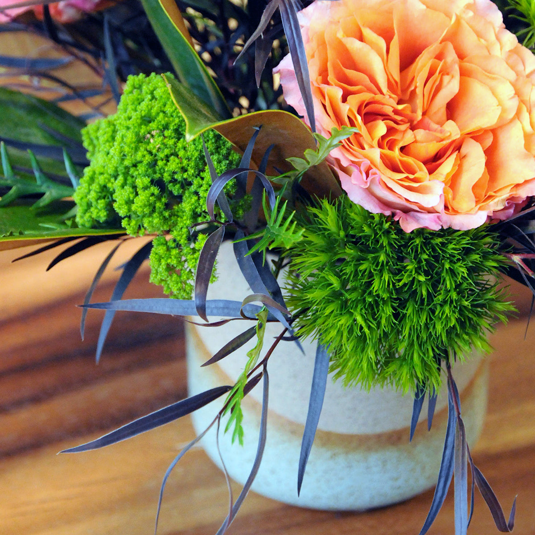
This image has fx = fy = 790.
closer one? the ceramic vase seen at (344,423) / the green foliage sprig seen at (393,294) the green foliage sprig
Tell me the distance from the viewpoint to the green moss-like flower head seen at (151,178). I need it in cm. 28.8 cm
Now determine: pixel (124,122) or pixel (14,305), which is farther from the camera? pixel (14,305)
